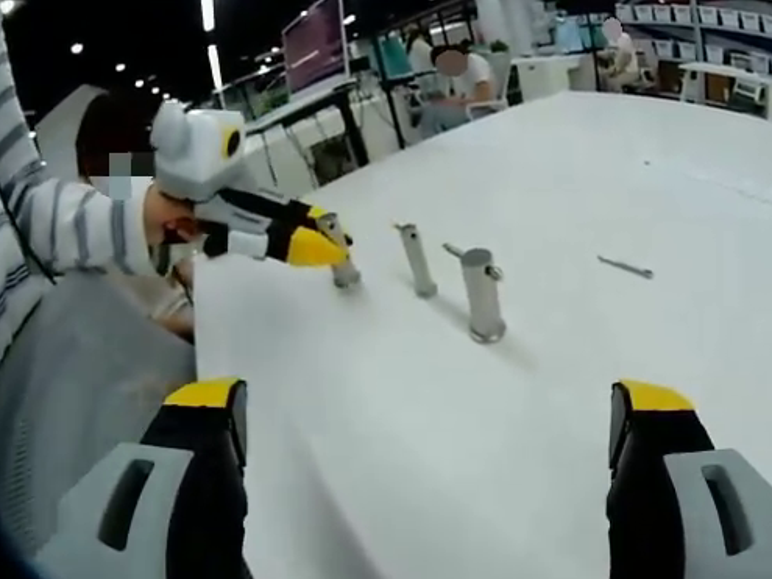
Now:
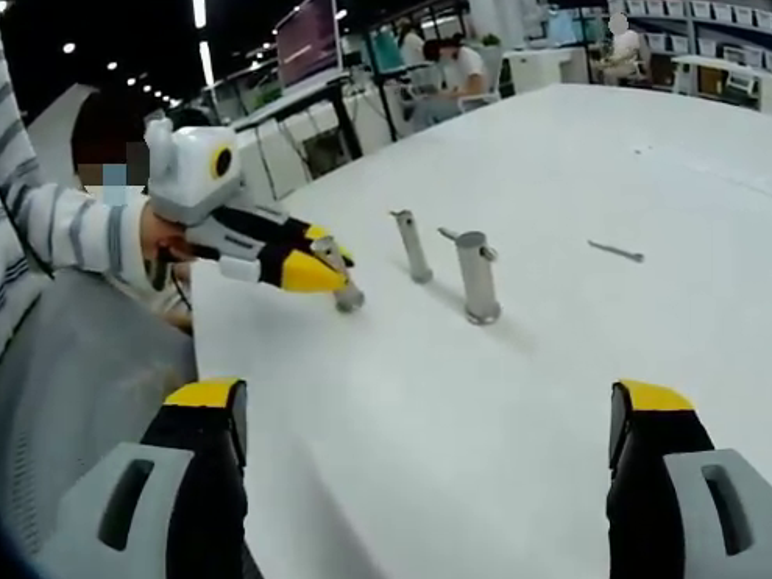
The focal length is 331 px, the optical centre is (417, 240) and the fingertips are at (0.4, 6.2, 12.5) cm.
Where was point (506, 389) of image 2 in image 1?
[509, 409]
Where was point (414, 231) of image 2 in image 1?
[418, 245]
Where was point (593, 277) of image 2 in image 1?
[599, 291]
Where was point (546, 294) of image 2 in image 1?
[552, 310]
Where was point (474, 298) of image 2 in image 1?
[479, 317]
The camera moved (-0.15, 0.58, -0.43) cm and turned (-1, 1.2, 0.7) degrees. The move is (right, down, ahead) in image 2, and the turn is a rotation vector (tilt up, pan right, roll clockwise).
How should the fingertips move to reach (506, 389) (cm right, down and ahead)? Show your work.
In image 1: (509, 409)
Lens distortion: too large to triangulate
Estimated depth ≈ 17.5 cm
Right of the camera ≈ 5.1 cm
Down from the camera ≈ 8.7 cm
From the fingertips = (right, down, depth) - fingertips = (5.1, 8.7, 17.5) - (0.4, 6.2, 12.5) = (4.7, 2.5, 5.0) cm
Between the fingers? no
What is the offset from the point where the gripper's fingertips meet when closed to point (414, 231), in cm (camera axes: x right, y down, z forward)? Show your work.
In image 1: (418, 245)
Lens distortion: small
With the camera's turn undone = (418, 245) rotated by (1, -1.2, -0.7) degrees = (411, 239)
Disparity in y = 239 - 231 = 8 px, too small to triangulate
Estimated depth ≈ 25.6 cm
Right of the camera = (x - centre x) × depth / focal length = (414 - 417) × 25.6 / 331 = -0.2 cm
Down from the camera = (y - centre y) × depth / focal length = (231 - 240) × 25.6 / 331 = -0.7 cm
From the fingertips = (right, down, depth) - fingertips = (-0.2, -0.7, 25.6) - (0.4, 6.2, 12.5) = (-0.6, -6.9, 13.1) cm
Between the fingers? no
